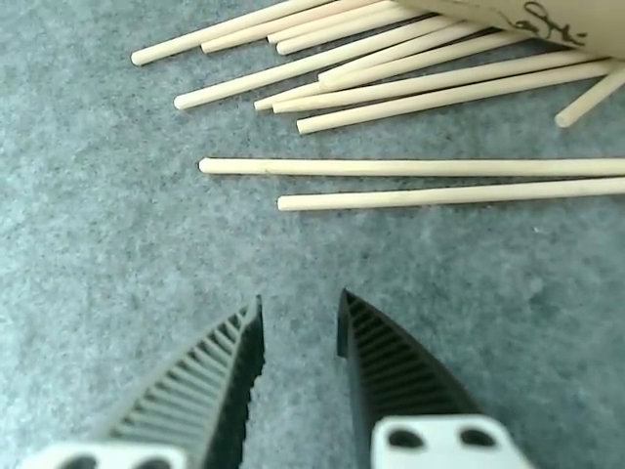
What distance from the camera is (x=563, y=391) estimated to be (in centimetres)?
14.1

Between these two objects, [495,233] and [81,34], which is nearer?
[495,233]

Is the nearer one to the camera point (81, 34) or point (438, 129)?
point (438, 129)

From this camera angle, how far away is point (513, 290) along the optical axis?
0.151 meters

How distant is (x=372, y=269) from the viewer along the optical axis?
0.524ft

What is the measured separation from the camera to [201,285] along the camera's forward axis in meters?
0.167

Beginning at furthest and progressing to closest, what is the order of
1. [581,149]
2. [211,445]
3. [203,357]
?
1. [581,149]
2. [203,357]
3. [211,445]

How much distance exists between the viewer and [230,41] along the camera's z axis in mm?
191

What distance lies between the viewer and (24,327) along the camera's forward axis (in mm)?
172

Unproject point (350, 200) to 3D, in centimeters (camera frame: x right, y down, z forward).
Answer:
(1.5, -1.3, 16.3)

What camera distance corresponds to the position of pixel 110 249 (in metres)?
0.176

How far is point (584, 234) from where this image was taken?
0.153 metres

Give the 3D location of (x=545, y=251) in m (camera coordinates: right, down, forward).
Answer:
(0.081, 0.006, 0.153)

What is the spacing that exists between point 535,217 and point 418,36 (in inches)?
3.34

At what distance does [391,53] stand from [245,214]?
0.285 feet

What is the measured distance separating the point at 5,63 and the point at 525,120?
0.234 meters

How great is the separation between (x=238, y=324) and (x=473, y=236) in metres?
0.091

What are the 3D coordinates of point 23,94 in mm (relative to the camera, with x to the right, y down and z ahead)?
(-132, -65, 203)

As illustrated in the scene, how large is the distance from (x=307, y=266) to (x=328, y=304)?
1.6cm

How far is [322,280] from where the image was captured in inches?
6.34

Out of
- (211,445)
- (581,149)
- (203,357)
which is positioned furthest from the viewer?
(581,149)

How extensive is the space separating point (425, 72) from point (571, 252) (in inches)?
3.43

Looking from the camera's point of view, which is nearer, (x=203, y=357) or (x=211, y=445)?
(x=211, y=445)
